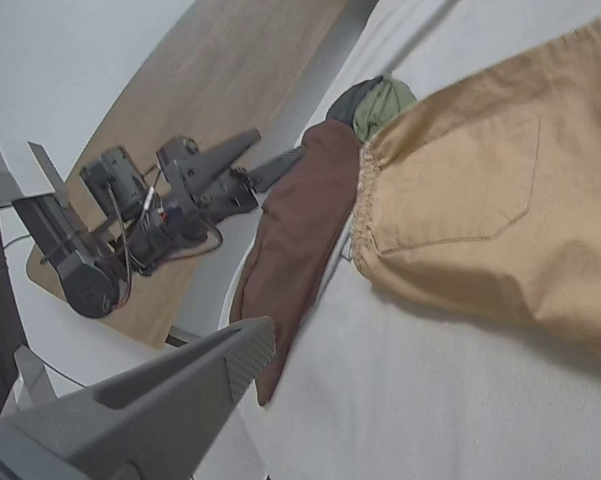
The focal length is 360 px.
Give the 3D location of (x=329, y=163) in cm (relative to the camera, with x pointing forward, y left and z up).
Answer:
(54.8, -4.2, 11.6)

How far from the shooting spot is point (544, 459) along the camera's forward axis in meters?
0.150

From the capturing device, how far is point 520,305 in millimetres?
166

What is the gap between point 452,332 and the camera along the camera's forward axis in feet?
0.813

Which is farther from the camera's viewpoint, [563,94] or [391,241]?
[391,241]

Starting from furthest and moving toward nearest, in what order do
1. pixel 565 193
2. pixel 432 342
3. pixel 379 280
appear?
pixel 379 280, pixel 432 342, pixel 565 193

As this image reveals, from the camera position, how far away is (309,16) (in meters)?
1.030

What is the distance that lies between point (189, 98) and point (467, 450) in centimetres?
99.2

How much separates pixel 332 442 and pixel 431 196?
0.249 metres

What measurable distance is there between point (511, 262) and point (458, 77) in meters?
0.293

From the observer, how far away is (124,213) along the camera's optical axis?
0.377 metres

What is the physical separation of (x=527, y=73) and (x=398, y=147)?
0.155 m

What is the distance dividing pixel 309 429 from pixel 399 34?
0.696 m

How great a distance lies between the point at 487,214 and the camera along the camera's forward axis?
210 mm

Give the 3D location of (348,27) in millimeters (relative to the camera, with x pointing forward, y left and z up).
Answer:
(1069, -123, 711)

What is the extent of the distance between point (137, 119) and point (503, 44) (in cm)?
90.7

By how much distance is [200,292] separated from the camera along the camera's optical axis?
3.288 feet

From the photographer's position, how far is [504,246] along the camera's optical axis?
185 millimetres

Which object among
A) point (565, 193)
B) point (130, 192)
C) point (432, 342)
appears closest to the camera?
point (565, 193)

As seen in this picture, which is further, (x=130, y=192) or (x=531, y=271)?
(x=130, y=192)

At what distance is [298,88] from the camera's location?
3.396ft

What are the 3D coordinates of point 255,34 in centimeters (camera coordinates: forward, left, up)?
(98.9, 17.0, 59.5)
